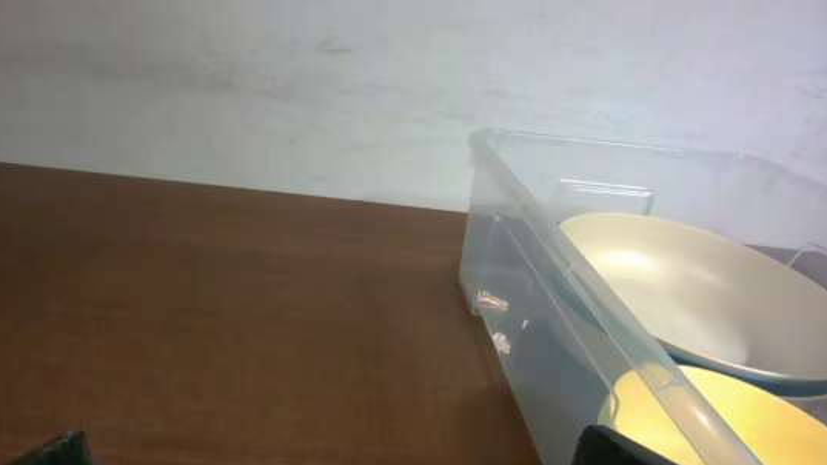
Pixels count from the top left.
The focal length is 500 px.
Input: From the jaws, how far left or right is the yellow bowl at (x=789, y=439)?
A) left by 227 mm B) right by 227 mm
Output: B) right by 227 mm
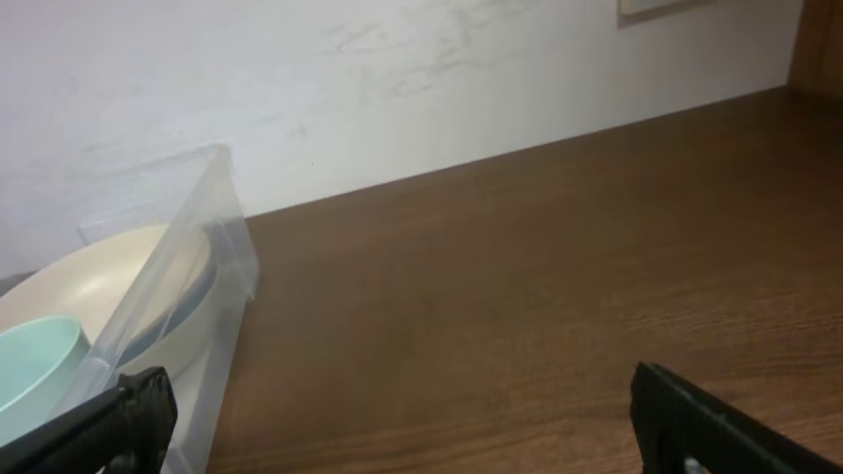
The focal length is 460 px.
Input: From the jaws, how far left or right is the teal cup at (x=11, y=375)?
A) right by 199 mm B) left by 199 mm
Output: B) left by 199 mm
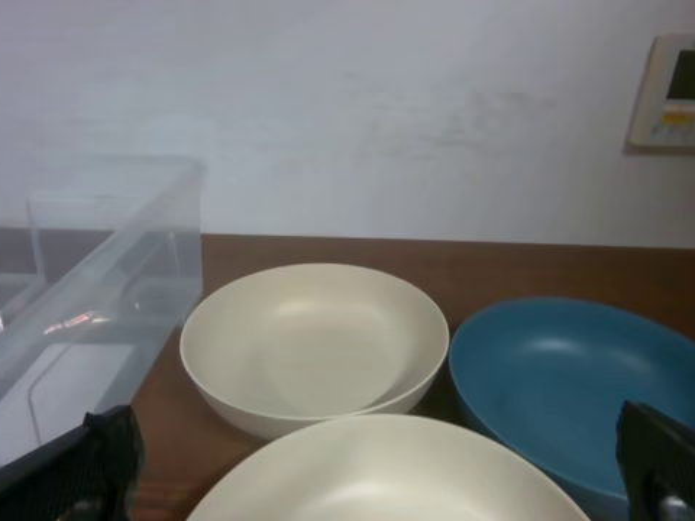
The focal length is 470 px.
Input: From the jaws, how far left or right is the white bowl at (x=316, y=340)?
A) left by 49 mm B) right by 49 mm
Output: A) left by 49 mm
